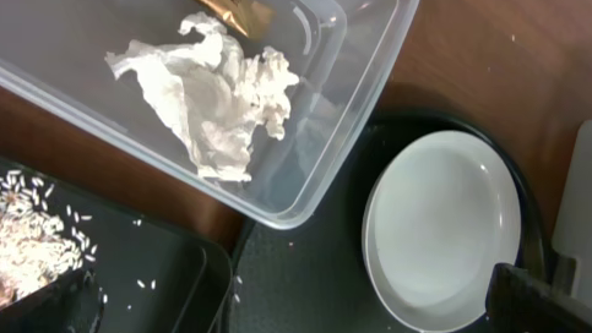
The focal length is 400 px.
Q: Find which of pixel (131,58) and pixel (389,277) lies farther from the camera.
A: pixel (389,277)
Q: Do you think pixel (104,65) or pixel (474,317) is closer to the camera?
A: pixel (104,65)
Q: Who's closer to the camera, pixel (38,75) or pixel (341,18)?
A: pixel (38,75)
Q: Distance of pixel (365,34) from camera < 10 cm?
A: No
